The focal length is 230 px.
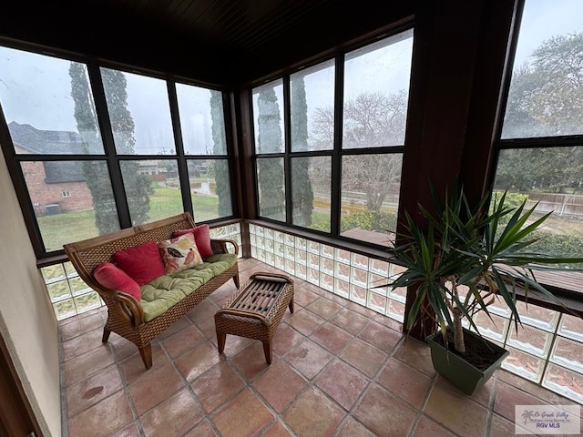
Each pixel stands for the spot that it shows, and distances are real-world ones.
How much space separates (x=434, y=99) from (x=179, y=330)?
2776 mm

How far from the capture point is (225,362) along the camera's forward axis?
175 cm

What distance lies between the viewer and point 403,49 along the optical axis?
183cm

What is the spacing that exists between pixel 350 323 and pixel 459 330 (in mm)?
896

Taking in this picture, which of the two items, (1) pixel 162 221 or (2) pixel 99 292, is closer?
(2) pixel 99 292

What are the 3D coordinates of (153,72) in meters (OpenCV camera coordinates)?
(-1.55, -1.64, 2.58)

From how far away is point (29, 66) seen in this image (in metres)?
1.97

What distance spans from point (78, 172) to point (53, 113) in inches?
21.4

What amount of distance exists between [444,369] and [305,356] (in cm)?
95

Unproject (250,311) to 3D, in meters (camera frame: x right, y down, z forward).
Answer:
(-0.30, 0.69, 1.70)

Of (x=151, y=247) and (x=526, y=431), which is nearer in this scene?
(x=526, y=431)

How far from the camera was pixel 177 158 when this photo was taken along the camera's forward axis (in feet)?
9.48

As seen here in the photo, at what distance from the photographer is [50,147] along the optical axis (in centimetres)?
213

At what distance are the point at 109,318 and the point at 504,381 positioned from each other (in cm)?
294

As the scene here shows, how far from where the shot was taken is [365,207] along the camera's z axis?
2289mm

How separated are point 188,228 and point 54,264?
3.93 feet

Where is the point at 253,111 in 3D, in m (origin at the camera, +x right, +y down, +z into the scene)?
(-0.52, -1.47, 3.17)

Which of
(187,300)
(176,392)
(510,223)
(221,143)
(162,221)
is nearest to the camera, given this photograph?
(510,223)

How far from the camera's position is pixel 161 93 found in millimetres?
2703

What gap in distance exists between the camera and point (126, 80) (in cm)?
244

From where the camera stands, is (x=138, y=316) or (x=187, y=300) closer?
(x=138, y=316)

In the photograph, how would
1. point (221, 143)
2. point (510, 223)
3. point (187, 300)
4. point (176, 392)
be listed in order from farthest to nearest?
point (221, 143), point (187, 300), point (176, 392), point (510, 223)

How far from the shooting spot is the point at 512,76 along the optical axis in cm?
141
